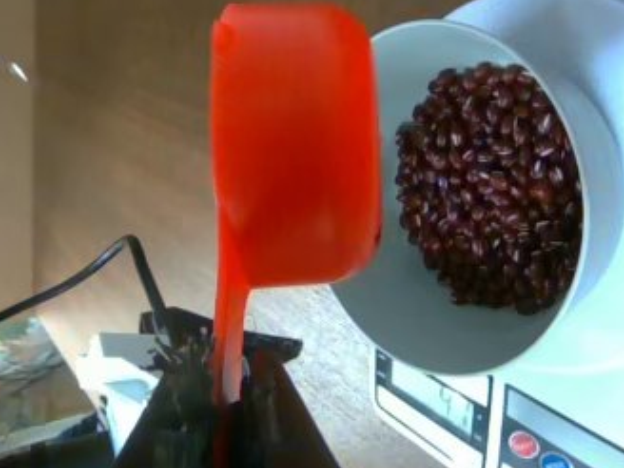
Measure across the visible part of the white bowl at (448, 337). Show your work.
Actual size ≈ 11.3 cm
Edges: (458, 372), (511, 49)
Size in pixels = sqrt((511 - 458)^2 + (372 - 49)^2) = 327 px
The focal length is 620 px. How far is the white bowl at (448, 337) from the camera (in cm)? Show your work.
Depth = focal length * actual size / size in pixels = 620 * 11.3 / 327 = 21.4 cm
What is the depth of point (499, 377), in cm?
25.9
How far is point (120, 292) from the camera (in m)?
0.677
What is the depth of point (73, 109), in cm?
78.4
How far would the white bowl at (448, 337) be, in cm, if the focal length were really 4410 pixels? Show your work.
Depth = focal length * actual size / size in pixels = 4410 * 11.3 / 327 = 152.4 cm
